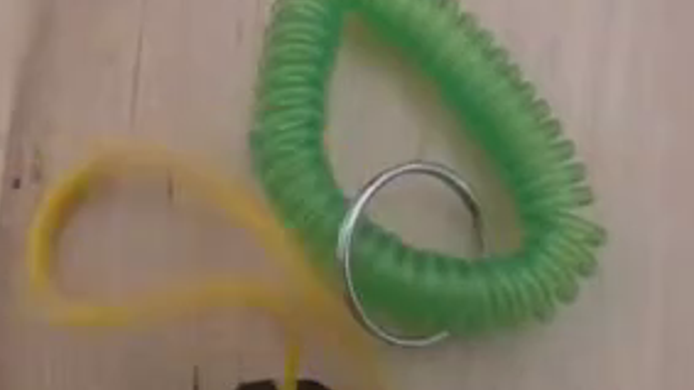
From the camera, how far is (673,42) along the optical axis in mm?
126

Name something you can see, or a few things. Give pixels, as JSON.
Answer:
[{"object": "green coiled loop band", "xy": [418, 145]}, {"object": "thin yellow rubber band", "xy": [133, 256]}]

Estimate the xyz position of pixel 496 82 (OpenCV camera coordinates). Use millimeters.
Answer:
(20, -15, 115)

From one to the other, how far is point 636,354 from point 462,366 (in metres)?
0.024

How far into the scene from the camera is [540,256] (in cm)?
11.1

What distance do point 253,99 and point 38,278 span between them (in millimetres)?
40

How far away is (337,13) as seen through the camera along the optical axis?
115mm

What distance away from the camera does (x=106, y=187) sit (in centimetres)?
10.9

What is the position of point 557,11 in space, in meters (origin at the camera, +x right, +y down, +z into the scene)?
(0.030, -0.026, 0.125)

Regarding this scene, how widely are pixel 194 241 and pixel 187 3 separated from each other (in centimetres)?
3.5

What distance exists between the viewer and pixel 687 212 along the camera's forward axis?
12.1 cm

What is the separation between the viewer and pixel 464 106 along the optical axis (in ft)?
0.378

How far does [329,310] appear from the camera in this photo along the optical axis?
0.110 meters

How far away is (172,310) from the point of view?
0.349 feet

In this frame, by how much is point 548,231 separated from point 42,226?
69mm
